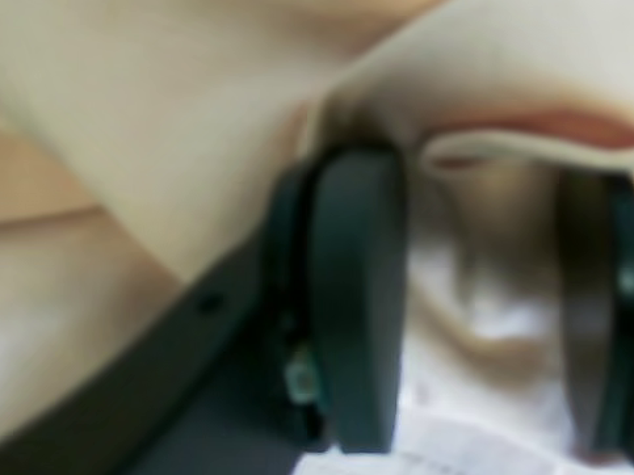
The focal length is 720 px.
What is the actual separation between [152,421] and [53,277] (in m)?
0.08

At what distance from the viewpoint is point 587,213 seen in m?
0.09

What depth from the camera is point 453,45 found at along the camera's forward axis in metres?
0.11

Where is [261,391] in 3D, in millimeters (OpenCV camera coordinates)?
(-6, 18, 90)

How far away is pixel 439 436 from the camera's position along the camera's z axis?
0.467 ft

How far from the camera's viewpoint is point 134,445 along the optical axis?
66 millimetres

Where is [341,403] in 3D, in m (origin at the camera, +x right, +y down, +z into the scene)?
(0.004, 0.021, 0.094)

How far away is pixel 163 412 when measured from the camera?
70 millimetres

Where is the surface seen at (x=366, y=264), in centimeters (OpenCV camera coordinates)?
(0.7, 0.3, 9.0)

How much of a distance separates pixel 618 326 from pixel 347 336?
34 millimetres

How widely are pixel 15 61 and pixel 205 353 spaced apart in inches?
3.62

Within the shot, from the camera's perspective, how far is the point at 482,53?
107mm

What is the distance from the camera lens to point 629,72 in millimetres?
113

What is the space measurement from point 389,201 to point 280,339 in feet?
0.08

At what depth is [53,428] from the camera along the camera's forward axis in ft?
0.23

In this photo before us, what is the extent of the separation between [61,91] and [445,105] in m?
0.07

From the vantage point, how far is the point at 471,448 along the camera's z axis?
14.1cm
